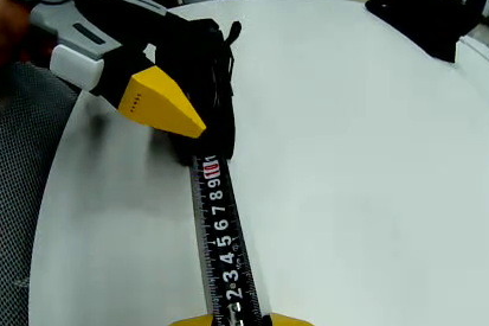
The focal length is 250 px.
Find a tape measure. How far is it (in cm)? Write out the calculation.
Pixel: (227, 272)
Endpoints: (200, 251), (244, 241)
Size in the image = √((244 - 200)² + (251 - 241)²) = 45 px
Actual size ≈ 2.2 cm
Distance from the camera = focal length × actual size / size in the image = 250 × 2.2 / 45 = 12.2 cm
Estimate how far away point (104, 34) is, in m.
0.11
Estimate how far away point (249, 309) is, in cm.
10.5
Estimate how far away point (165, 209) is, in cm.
16.3
